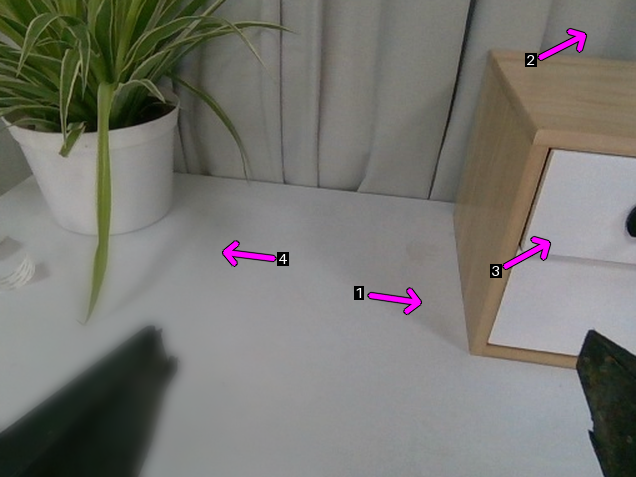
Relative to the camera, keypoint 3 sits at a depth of 357 mm.
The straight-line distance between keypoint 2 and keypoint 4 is 460 mm.
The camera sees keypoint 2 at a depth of 544 mm.
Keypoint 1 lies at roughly 499 mm from the camera.
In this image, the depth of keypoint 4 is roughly 557 mm.
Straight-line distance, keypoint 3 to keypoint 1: 167 mm.
